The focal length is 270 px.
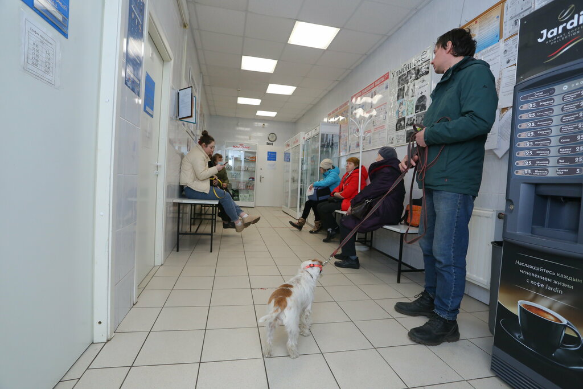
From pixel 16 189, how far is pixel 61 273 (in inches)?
17.7

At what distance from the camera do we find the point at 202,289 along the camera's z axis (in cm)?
229

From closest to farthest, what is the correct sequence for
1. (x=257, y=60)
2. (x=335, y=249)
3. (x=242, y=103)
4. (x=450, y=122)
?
(x=450, y=122) < (x=335, y=249) < (x=257, y=60) < (x=242, y=103)

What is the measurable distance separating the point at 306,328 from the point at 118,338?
1072 mm

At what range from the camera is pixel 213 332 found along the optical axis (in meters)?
1.65

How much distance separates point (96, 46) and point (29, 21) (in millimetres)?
490

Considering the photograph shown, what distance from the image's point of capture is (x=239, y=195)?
9.48 m

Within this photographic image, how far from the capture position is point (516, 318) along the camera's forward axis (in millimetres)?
1270

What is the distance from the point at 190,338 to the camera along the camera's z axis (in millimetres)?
1576

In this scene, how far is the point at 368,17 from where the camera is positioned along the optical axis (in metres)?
3.58

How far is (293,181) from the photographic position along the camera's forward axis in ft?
25.0

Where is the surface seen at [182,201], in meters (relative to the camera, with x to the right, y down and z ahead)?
(-1.33, 0.08, 3.34)

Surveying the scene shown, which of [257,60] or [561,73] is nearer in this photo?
[561,73]

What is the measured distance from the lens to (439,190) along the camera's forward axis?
1.66 metres

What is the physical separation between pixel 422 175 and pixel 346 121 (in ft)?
12.4

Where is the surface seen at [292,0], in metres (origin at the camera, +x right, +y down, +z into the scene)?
(0.01, -2.37, 3.35)

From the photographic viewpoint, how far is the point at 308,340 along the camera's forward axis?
5.30 ft

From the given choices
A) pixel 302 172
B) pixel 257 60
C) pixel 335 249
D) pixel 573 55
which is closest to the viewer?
pixel 573 55

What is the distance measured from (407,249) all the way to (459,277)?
1.78 meters

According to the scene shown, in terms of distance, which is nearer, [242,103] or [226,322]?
[226,322]

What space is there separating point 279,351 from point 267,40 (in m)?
4.33

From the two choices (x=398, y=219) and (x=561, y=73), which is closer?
(x=561, y=73)

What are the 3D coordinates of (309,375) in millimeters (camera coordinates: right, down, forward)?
(86, 866, 1314)
